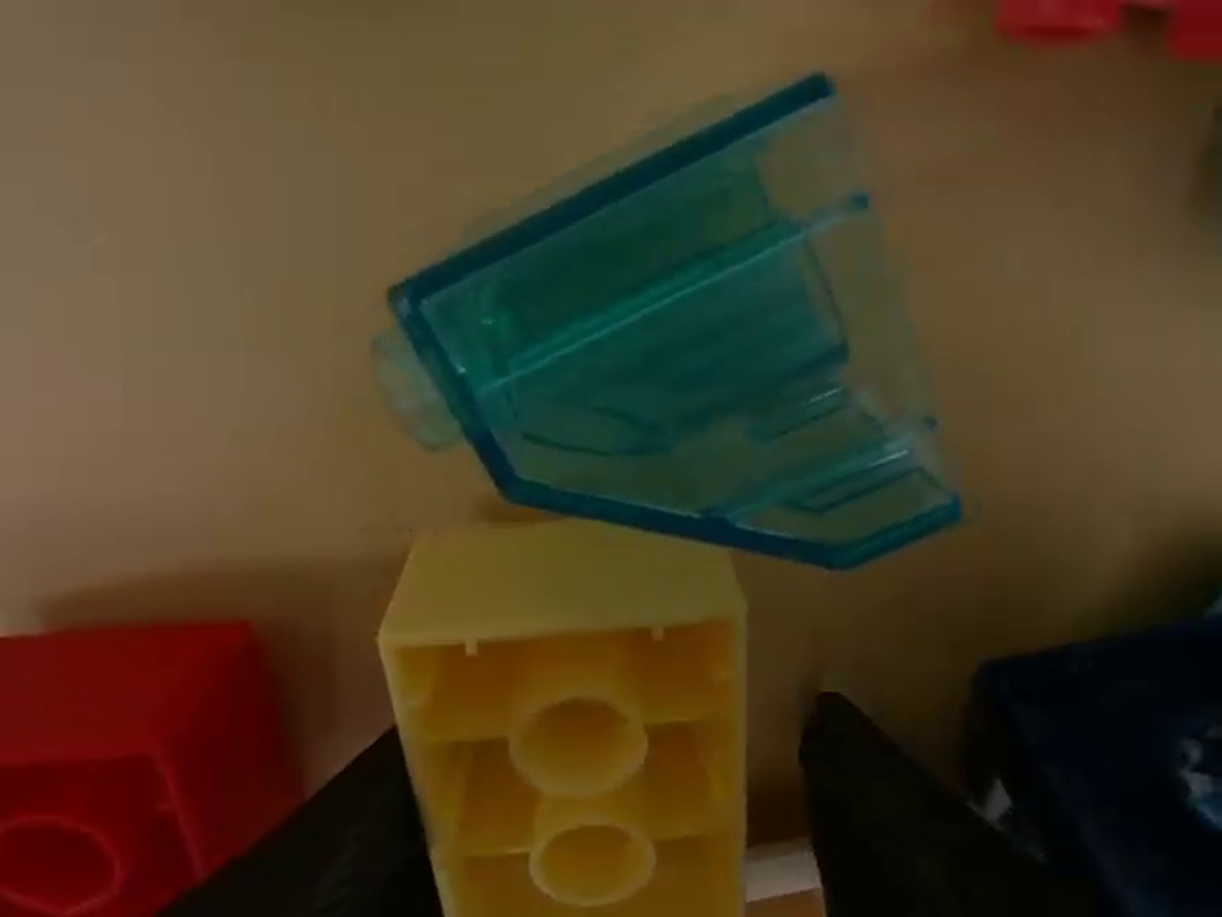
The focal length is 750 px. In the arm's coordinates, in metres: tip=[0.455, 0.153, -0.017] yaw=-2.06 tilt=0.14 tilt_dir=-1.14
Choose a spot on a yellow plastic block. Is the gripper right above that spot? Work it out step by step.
Yellow plastic block: pixel (577, 717)
Going straight down, the gripper lands at: (631, 736)
Offset right in the image ≈ -0.006 m
Offset up in the image ≈ 0.016 m
Image right, in the arm's axes = (cos(yaw), sin(yaw)) = (cos(-2.06), sin(-2.06)) = (-0.470, -0.883)
Image up, in the arm's axes = (-sin(yaw), cos(yaw)) = (0.883, -0.470)
Move = offset right · image right + offset up · image up = -0.006 · (-0.470, -0.883) + 0.016 · (0.883, -0.470) = (0.017, -0.002) m
Target = tip + move = (0.455, 0.153) + (0.017, -0.002) = (0.472, 0.151) m
Distance to move = √(0.017² + (-0.002)²) = 0.017 m
Lined up (within 0.02 m)? 0.017 < 0.02, so yes
